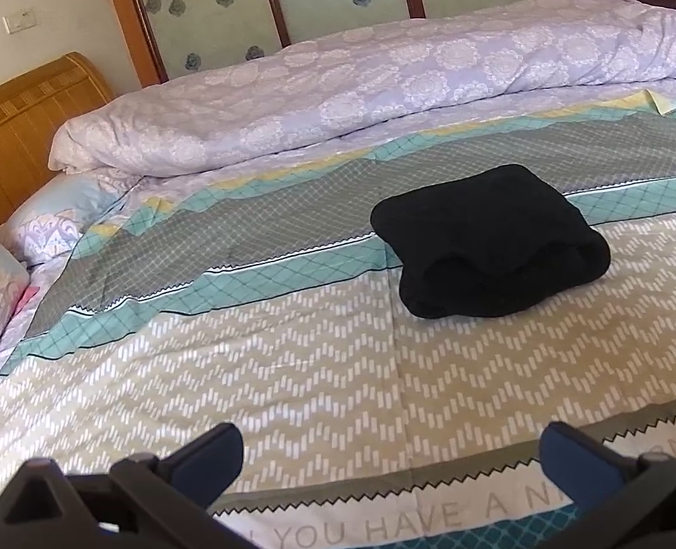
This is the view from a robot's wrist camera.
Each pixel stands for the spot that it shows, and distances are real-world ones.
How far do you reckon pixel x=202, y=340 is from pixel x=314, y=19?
191.0 centimetres

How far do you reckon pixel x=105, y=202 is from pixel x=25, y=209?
20.7 centimetres

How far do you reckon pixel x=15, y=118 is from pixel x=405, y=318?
140.7 centimetres

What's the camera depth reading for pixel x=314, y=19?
195.9 centimetres

